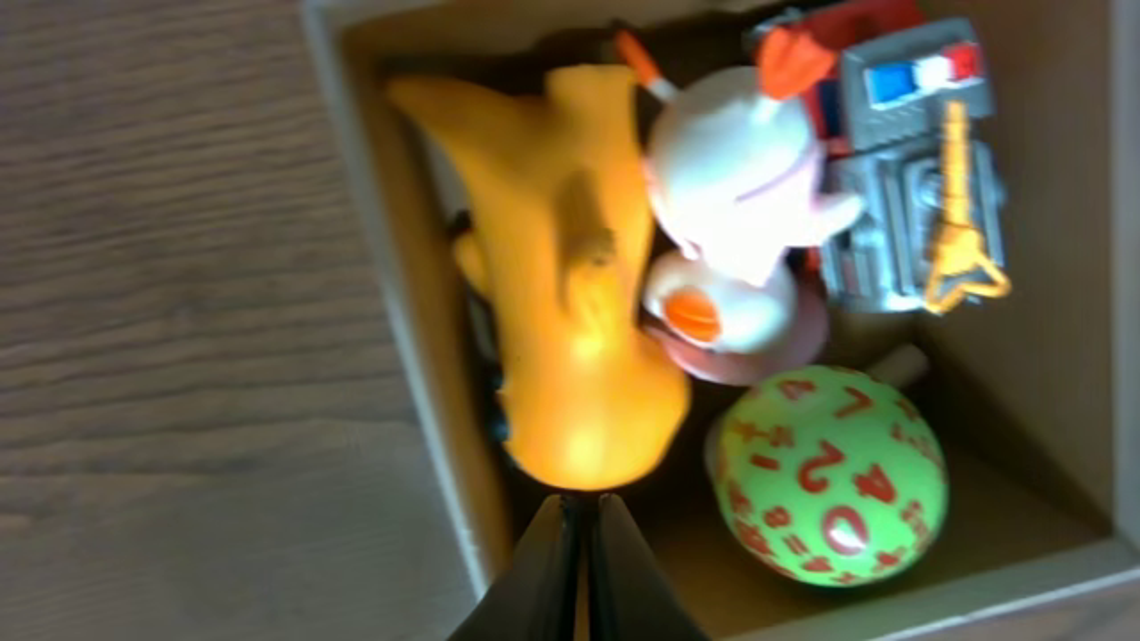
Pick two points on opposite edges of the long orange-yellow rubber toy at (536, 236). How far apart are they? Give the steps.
Actual size ≈ 12.1 cm
Opposite edges: (512, 96), (582, 490)
Size in the image = √((582 - 512)² + (490 - 96)²) = 400 px
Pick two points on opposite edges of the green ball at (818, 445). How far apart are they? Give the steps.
Actual size ≈ 6.4 cm
Opposite edges: (793, 370), (865, 585)
Size in the image = √((865 - 793)² + (585 - 370)²) = 227 px
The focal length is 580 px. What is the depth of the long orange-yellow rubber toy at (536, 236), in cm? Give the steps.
Depth = focal length · actual size / size in the image = 580 · 12.1 / 400 = 17.5 cm
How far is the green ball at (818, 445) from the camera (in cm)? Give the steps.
Depth = focal length · actual size / size in the image = 580 · 6.4 / 227 = 16.4 cm
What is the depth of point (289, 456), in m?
0.244
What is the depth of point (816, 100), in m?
0.165
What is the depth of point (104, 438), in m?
0.237
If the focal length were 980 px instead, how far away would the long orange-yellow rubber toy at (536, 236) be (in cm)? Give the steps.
Depth = focal length · actual size / size in the image = 980 · 12.1 / 400 = 29.6 cm
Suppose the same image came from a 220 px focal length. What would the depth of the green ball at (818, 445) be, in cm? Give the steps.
Depth = focal length · actual size / size in the image = 220 · 6.4 / 227 = 6.2 cm
